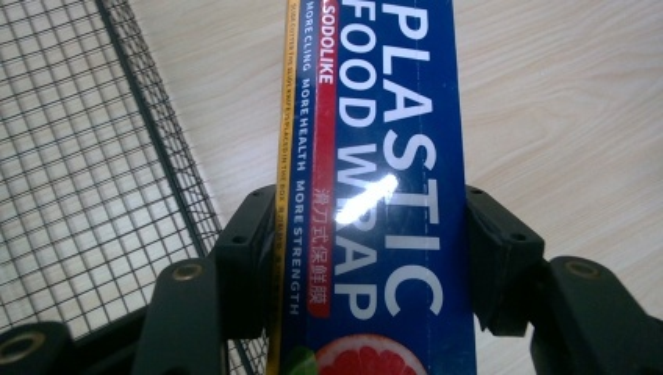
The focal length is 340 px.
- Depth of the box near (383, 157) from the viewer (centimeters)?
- Approximately 8.8 centimetres
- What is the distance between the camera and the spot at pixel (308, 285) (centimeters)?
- Approximately 7.9 centimetres
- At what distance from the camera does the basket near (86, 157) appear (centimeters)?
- Approximately 23.7 centimetres
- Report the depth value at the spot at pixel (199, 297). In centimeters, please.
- Approximately 6.0 centimetres
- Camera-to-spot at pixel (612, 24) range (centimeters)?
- Approximately 29.1 centimetres
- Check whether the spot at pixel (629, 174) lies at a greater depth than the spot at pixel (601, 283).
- Yes
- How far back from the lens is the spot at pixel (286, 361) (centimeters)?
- Approximately 7.5 centimetres
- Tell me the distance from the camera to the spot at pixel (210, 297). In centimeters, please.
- Approximately 6.0 centimetres
